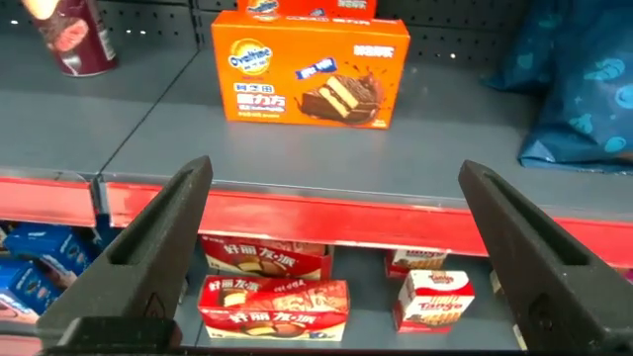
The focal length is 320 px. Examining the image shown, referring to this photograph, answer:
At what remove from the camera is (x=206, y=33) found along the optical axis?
0.476 metres

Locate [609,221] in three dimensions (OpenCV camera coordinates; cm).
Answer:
(25.4, 3.9, 27.7)

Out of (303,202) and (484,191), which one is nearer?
(484,191)

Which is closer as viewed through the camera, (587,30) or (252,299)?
(587,30)

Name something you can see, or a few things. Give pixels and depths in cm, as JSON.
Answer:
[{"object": "orange box", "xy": [309, 67], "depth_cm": 31.1}]

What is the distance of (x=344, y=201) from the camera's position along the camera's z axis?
278 millimetres

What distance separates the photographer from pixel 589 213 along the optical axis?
0.904 ft

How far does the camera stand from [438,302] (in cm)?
54.3

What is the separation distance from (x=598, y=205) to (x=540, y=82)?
0.646ft

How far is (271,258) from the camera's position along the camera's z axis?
1.997 feet

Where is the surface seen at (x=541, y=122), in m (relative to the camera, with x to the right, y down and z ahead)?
(0.237, -0.056, 0.337)

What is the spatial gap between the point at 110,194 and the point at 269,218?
13.9 cm

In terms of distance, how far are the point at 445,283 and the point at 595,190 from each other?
301mm

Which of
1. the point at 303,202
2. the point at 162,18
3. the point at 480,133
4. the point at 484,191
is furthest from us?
the point at 162,18

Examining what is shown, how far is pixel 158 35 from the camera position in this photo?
48.2cm

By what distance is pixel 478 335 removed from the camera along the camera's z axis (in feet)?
2.060

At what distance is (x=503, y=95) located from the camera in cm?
43.9

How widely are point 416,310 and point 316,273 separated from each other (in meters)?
0.186
